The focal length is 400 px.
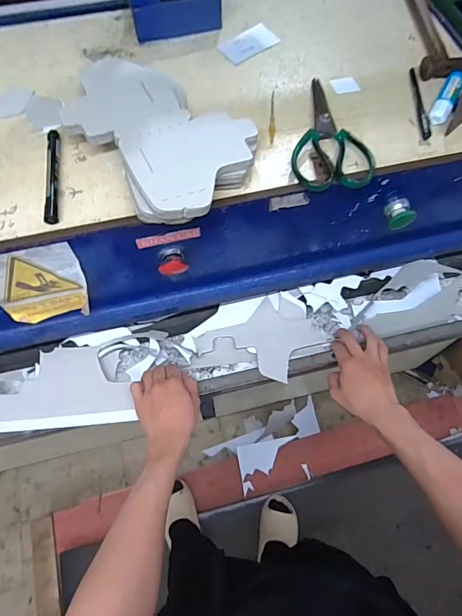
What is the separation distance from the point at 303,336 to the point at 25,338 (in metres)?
0.448

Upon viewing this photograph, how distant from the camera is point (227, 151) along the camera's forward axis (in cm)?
46.9

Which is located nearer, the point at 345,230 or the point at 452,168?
the point at 452,168

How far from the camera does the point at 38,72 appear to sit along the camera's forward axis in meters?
0.588

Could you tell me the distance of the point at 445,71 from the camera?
57.1cm

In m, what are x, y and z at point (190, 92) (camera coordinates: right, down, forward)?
(-0.057, -0.305, 0.568)

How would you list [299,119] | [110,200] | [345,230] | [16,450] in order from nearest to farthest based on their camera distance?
[110,200], [299,119], [345,230], [16,450]

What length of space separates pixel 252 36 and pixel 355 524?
145.4 cm

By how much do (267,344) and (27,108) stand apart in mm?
495

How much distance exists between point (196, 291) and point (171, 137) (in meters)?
0.240

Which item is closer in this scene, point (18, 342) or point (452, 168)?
point (452, 168)

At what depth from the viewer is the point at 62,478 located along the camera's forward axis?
1518 millimetres

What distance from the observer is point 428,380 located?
1.656 m

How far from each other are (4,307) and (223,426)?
118.4cm

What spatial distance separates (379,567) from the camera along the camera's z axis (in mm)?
1292

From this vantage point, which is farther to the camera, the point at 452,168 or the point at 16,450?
the point at 16,450

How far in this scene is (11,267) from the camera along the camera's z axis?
487 mm

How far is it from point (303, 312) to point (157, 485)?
36.4 centimetres

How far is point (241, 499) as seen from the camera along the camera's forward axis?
1377mm

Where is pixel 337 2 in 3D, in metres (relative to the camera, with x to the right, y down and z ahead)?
(0.176, -0.507, 0.665)

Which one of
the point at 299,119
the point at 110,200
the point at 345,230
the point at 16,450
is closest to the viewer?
the point at 110,200

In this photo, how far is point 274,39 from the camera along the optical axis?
620mm

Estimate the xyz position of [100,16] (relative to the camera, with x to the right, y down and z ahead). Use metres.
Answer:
(-0.209, -0.466, 0.641)
